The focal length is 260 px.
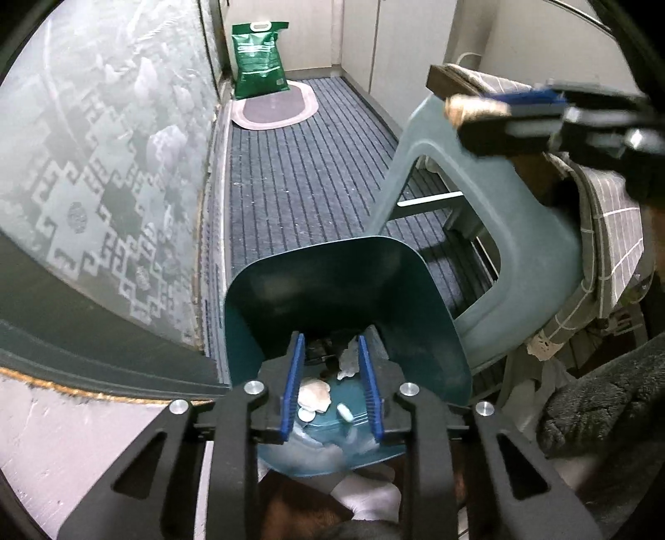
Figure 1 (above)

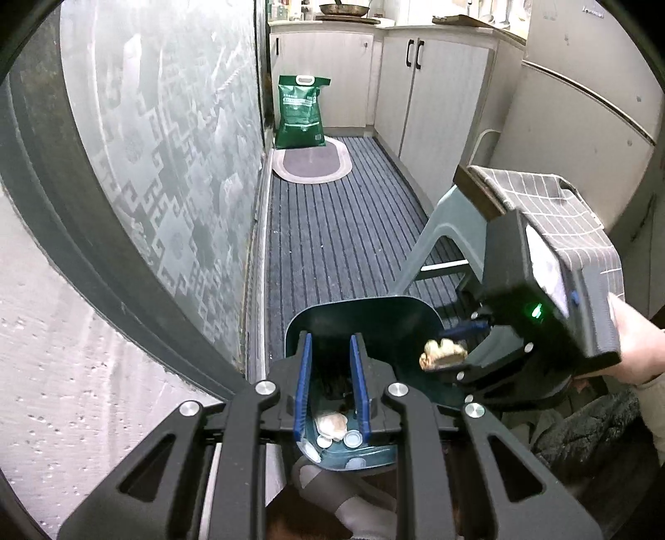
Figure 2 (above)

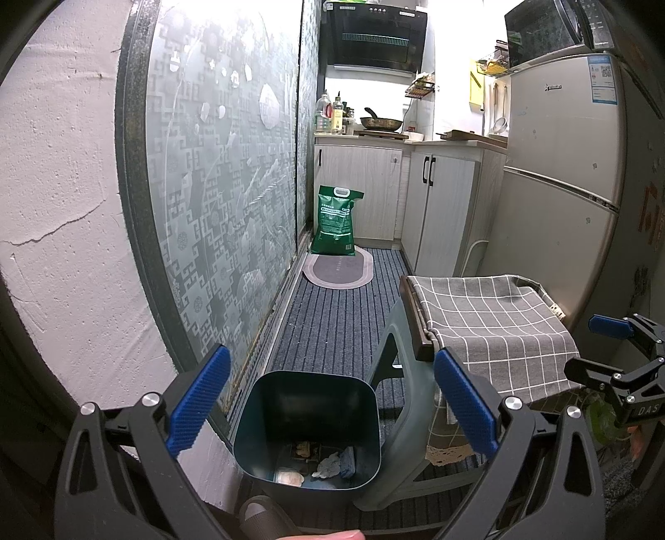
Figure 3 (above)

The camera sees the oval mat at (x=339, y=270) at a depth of 1.417 meters.
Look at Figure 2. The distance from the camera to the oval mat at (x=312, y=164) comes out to 1.143 meters.
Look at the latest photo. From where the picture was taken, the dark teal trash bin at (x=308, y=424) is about 0.509 meters away.
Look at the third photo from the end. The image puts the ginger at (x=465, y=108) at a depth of 0.078 meters.
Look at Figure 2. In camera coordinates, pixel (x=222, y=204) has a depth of 0.405 meters.
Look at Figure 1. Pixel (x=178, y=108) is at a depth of 0.365 meters.
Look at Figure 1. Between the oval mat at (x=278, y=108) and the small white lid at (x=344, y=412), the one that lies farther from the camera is the oval mat.
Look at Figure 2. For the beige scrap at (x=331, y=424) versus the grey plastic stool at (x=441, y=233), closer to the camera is the grey plastic stool.
